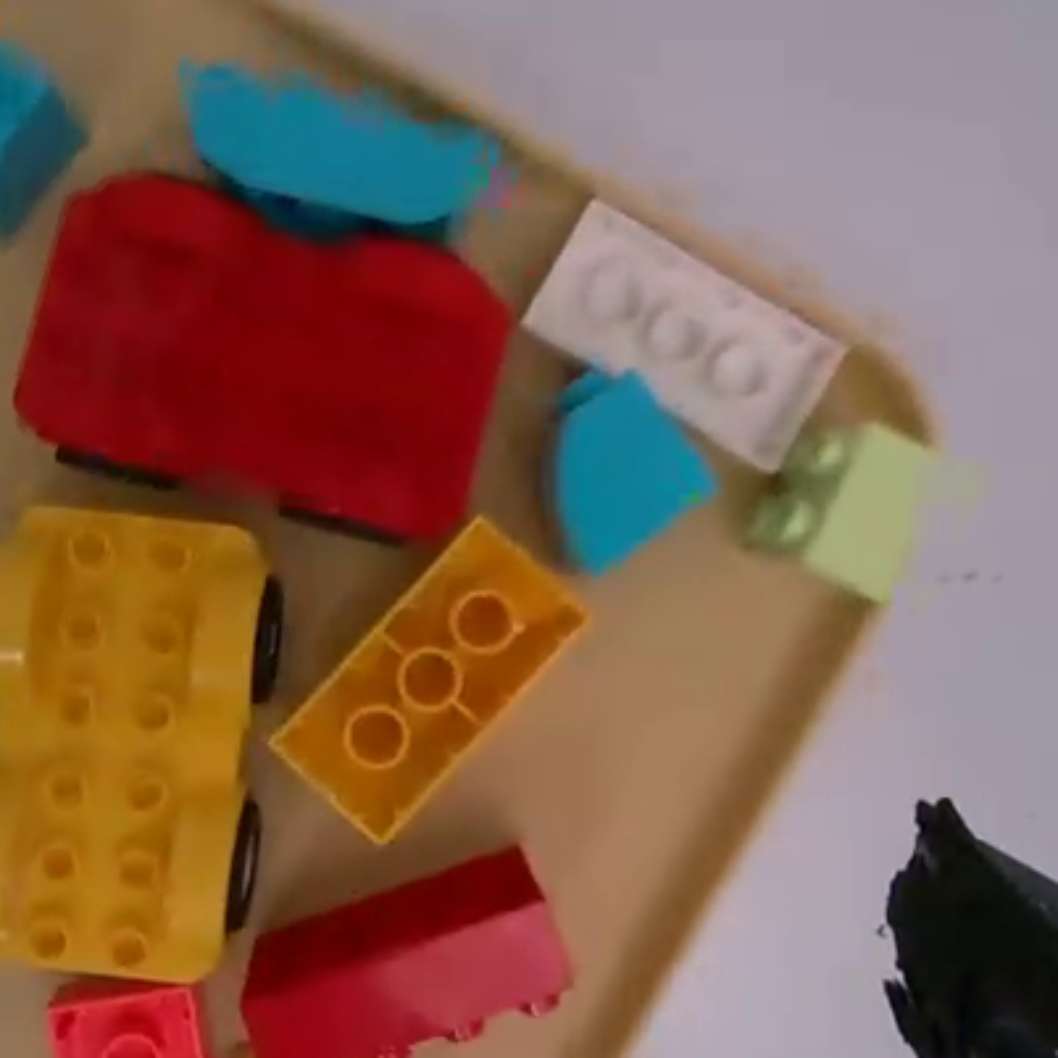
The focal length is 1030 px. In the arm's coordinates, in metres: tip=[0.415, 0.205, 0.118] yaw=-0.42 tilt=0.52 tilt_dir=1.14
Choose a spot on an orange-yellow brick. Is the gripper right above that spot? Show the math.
Orange-yellow brick: pixel (430, 680)
Going straight down, the gripper lands at: (388, 716)
Error right in the picture ≈ 0.010 m
Error up in the picture ≈ 0.008 m
Picture right, in the arm's axes = (cos(yaw), sin(yaw)) = (cos(-0.42), sin(-0.42)) = (0.913, -0.408)
Picture up, in the arm's axes = (-sin(yaw), cos(yaw)) = (0.408, 0.913)
Move = error right × picture right + error up × picture up = 0.010 × (0.913, -0.408) + 0.008 × (0.408, 0.913) = (0.012, 0.003) m
Goal = tip + move = (0.415, 0.205) + (0.012, 0.003) = (0.427, 0.208) m
Distance to move = √(0.012² + 0.003²) = 0.012 m
Lined up (within 0.02 m)? 0.012 < 0.02, so yes
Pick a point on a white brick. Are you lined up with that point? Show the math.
White brick: pixel (682, 335)
Going straight down, the gripper lands at: (388, 716)
Error right in the picture ≈ 0.066 m
Error up in the picture ≈ 0.082 m
Picture right, in the arm's axes = (cos(yaw), sin(yaw)) = (cos(-0.42), sin(-0.42)) = (0.913, -0.408)
Picture up, in the arm's axes = (-sin(yaw), cos(yaw)) = (0.408, 0.913)
Move = error right × picture right + error up × picture up = 0.066 × (0.913, -0.408) + 0.082 × (0.408, 0.913) = (0.094, 0.048) m
Goal = tip + move = (0.415, 0.205) + (0.094, 0.048) = (0.509, 0.253) m
Distance to move = √(0.094² + 0.048²) = 0.106 m
Lined up (within 0.02 m)? 0.106 ≥ 0.02, so no
